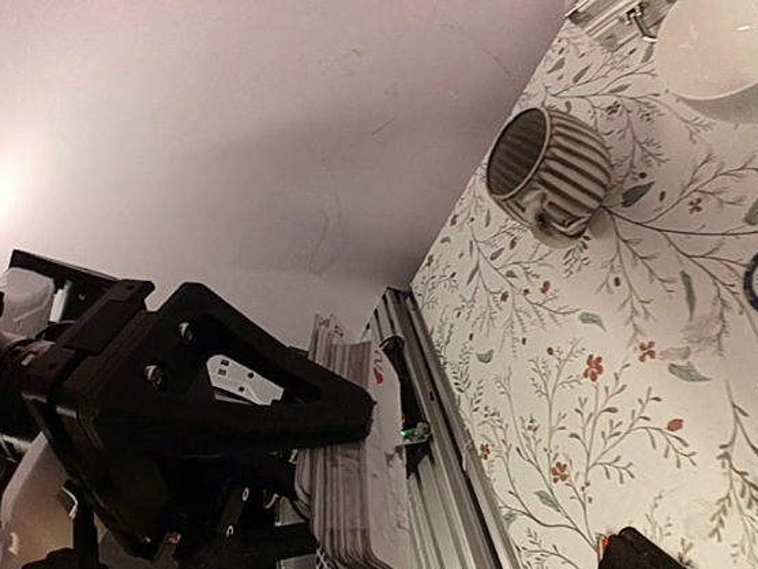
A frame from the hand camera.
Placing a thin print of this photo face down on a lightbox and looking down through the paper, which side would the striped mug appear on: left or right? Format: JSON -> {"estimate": "left"}
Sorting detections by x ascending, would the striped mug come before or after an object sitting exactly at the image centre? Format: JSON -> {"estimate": "after"}
